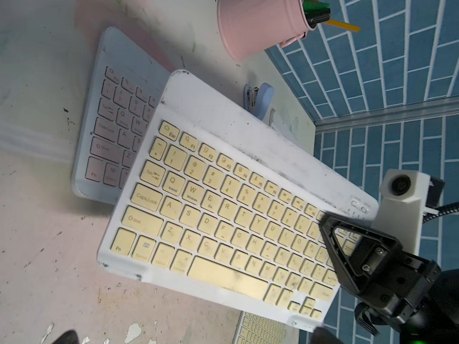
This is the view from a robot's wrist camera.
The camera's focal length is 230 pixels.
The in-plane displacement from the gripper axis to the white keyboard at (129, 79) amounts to 6.6 cm left and 8.1 cm up.
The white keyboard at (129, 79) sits 22.3 cm from the gripper's fingertips.
